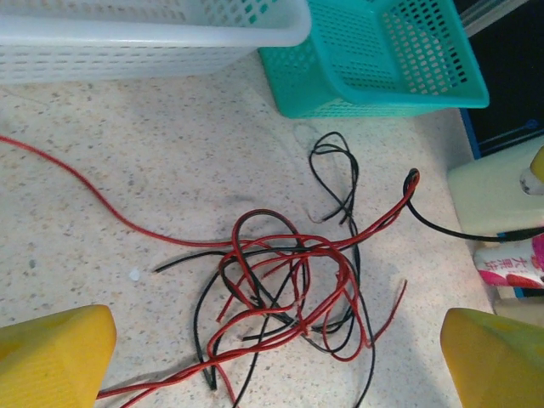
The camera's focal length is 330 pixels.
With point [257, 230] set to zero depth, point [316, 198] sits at 57 millimetres.
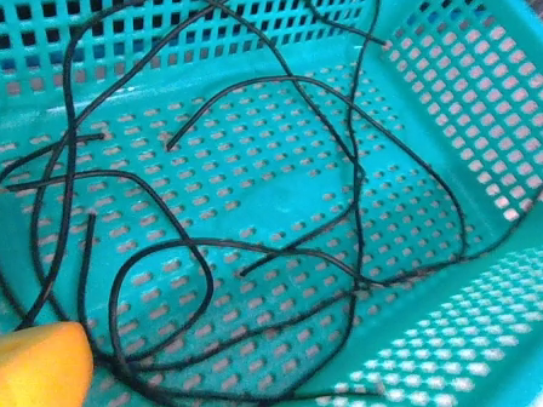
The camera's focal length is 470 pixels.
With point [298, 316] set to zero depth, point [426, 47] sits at 82 millimetres.
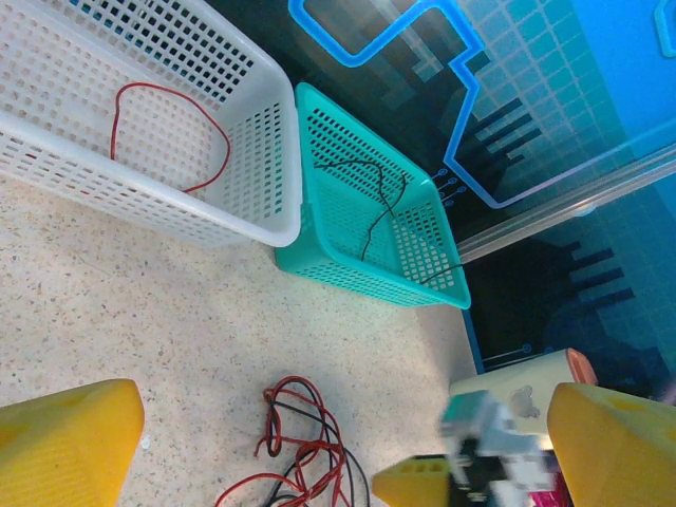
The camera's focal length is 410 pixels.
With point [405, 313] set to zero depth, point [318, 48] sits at -162 millimetres.
